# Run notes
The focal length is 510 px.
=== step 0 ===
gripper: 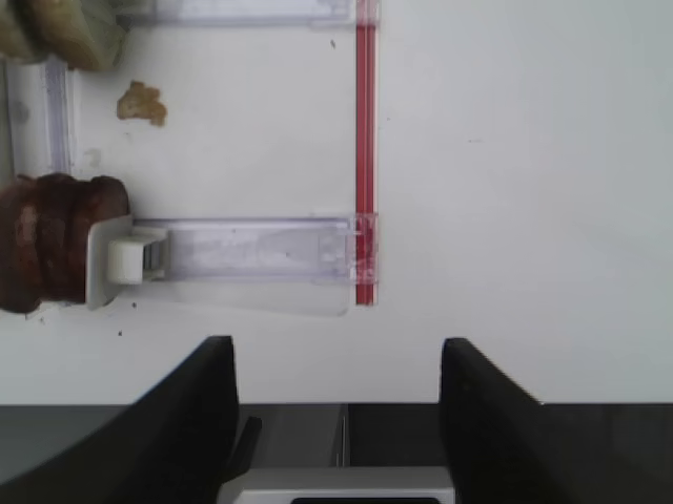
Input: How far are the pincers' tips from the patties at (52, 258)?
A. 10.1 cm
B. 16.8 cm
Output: B
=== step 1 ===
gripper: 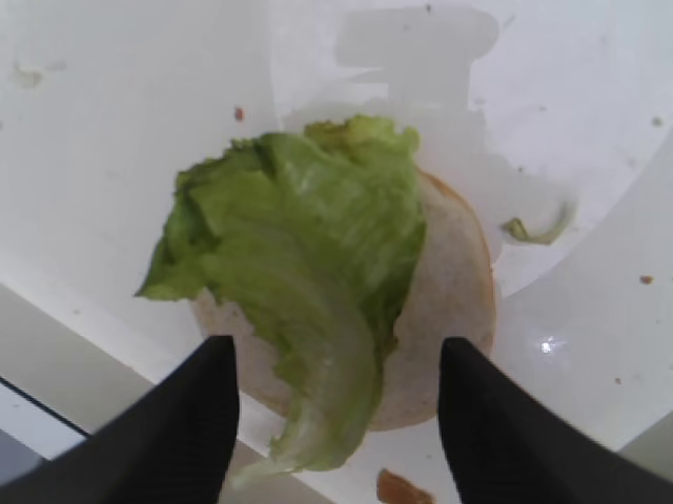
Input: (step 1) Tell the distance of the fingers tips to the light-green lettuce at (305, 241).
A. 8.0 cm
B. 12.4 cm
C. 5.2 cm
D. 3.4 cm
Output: D
